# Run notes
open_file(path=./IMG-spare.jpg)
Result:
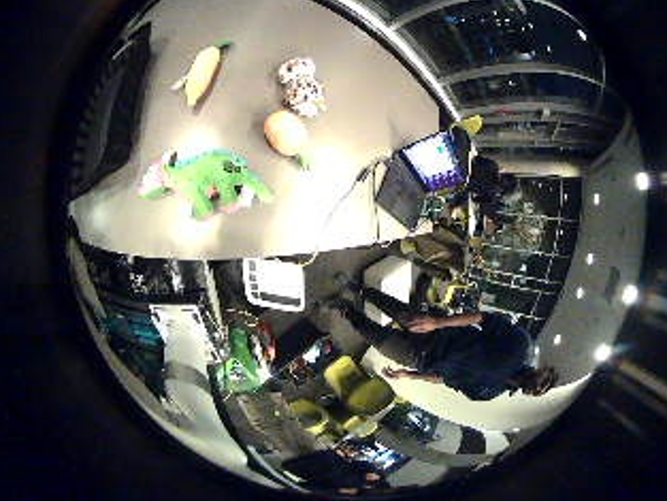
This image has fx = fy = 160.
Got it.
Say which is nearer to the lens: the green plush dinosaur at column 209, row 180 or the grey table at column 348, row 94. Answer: the green plush dinosaur
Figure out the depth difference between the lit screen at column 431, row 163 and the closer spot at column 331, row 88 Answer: approximately 21.9 cm
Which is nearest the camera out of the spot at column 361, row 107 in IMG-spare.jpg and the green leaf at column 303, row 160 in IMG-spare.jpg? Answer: the green leaf at column 303, row 160 in IMG-spare.jpg
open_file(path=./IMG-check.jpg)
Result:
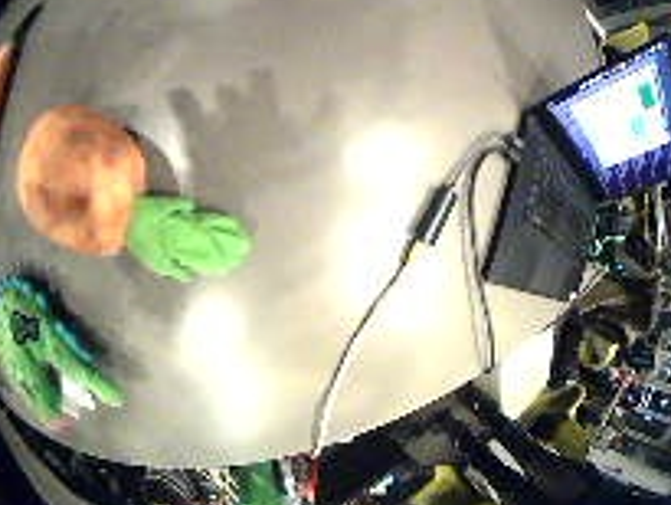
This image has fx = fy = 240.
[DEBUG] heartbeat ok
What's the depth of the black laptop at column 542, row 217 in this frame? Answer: approximately 27.3 cm
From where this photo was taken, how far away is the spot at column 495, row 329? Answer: approximately 30.6 cm
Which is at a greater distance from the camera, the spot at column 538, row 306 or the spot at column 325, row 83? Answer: the spot at column 538, row 306
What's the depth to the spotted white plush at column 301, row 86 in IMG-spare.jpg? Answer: approximately 23.8 cm
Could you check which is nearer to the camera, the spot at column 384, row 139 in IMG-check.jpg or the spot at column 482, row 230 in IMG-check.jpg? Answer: the spot at column 384, row 139 in IMG-check.jpg
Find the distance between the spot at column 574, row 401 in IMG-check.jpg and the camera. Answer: approximately 137.3 cm
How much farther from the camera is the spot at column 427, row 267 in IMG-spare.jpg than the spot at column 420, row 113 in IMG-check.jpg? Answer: 154.7 cm
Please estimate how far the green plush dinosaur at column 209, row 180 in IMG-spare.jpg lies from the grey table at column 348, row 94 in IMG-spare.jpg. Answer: approximately 49.3 cm
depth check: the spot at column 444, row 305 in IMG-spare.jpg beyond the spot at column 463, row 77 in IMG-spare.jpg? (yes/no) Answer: yes
